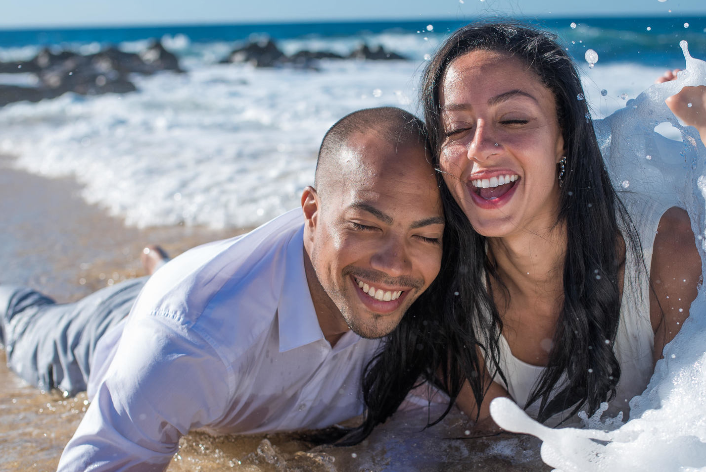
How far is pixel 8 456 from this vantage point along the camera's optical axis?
3.60 metres

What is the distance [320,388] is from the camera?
3.38m

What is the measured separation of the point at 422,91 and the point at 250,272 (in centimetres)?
94

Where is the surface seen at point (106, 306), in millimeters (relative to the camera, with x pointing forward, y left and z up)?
(4274, 1229, -358)

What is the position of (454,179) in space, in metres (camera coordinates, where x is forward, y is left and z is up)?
(2.90, -0.36, 0.20)

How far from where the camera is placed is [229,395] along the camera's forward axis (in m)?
3.09

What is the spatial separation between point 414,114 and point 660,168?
1.06 metres

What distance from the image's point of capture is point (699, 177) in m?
3.04

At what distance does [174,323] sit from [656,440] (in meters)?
1.66

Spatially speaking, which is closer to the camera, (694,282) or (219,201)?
(694,282)

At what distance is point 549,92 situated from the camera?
2.95 metres

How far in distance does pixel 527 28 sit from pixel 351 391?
1642 millimetres

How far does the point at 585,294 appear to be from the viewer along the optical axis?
3053 mm

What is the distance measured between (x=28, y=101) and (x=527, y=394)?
19.2m

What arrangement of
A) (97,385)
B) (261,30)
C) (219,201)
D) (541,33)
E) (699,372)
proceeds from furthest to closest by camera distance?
(261,30)
(219,201)
(97,385)
(541,33)
(699,372)

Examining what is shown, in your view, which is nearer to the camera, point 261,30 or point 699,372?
point 699,372

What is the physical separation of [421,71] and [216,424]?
5.37ft

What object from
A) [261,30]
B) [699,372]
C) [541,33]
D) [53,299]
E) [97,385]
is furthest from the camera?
[261,30]

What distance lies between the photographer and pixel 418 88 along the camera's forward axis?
317 centimetres

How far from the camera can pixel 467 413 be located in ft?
11.4

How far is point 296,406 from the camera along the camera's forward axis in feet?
11.1

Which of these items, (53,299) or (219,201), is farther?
(219,201)

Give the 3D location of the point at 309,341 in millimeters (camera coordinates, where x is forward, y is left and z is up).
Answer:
(3143, 161, -404)
